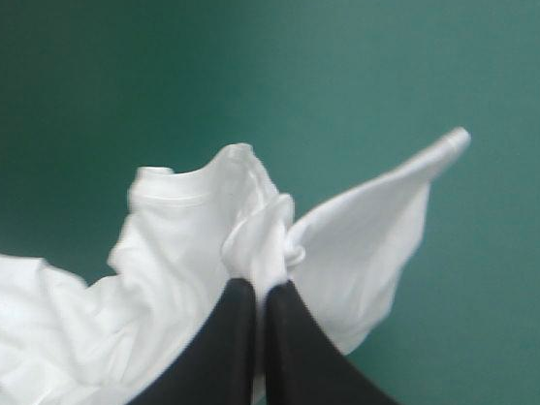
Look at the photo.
The depth of the surface at (100,224) is 42.4 centimeters.
The distance from the camera to the surface at (395,43) is 41.2 centimeters.
From the camera's viewpoint, the closer of the surface at (504,302) and the surface at (294,347) is the surface at (294,347).
From the camera's viewpoint, the farther of the surface at (244,385) and the surface at (175,96) is the surface at (175,96).
The actual distance between the surface at (244,385) and the surface at (294,347) is close to 1.2 centimeters.
A string stretched from the surface at (395,43) to the surface at (504,302) would measure 22.6 centimeters.
Relative to the camera, the surface at (68,123) sits at a depth of 44.7 centimeters.
A string stretched from the surface at (175,96) to the surface at (68,123) would measure 10.7 centimeters.
